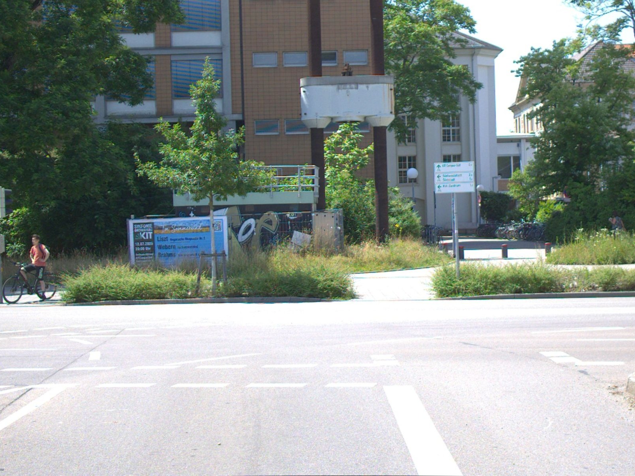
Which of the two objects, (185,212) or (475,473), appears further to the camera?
(185,212)

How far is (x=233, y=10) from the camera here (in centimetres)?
7321

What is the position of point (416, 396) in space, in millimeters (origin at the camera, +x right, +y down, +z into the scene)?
(801, 1278, 10999)

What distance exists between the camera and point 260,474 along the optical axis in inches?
320

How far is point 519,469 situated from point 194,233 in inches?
1474

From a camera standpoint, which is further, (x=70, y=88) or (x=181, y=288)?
(x=70, y=88)

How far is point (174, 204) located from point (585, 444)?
4475 centimetres

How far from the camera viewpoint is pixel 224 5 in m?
73.3

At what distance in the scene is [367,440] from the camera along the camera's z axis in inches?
359

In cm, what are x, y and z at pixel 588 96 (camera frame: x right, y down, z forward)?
(1445, -748, 7226)

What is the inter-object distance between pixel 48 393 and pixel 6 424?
191 cm

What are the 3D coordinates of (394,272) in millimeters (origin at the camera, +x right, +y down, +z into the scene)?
(2389, 1071, 42352)

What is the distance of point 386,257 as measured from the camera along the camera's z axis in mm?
44680

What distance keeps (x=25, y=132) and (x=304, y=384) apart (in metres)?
36.1

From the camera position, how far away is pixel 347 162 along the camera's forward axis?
203 ft

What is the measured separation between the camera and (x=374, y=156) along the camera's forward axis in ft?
205

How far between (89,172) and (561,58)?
33262 mm

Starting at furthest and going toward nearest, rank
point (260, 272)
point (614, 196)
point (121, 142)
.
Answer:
point (614, 196), point (121, 142), point (260, 272)

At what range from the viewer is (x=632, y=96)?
71.8 meters

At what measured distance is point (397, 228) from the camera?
170 ft

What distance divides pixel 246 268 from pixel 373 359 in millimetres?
28455

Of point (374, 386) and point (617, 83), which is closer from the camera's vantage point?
point (374, 386)

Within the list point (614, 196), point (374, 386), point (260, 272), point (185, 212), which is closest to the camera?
point (374, 386)
